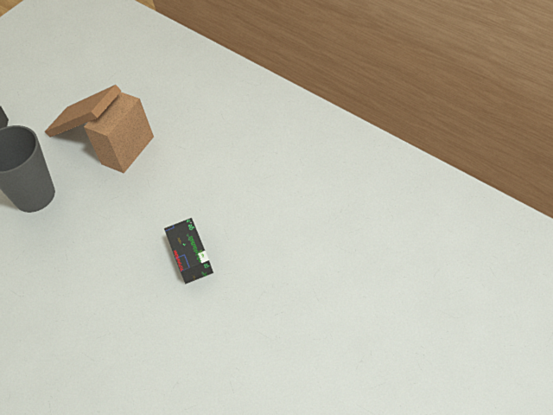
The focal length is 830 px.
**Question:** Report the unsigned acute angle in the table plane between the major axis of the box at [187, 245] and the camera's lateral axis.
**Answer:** 69 degrees

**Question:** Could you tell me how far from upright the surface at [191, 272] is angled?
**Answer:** 0 degrees

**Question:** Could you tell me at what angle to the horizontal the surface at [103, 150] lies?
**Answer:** 90 degrees

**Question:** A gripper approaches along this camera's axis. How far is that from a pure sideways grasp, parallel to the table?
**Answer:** 52 degrees

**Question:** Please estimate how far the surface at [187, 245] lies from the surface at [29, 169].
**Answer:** 0.244 m

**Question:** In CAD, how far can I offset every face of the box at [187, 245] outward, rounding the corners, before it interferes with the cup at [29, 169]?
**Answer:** 0.197 m

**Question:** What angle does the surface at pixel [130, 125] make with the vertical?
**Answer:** 0 degrees

